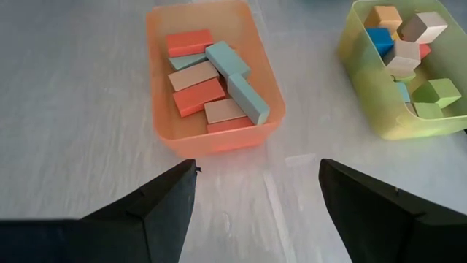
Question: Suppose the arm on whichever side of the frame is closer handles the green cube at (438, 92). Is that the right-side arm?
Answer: yes

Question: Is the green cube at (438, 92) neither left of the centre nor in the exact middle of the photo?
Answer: yes

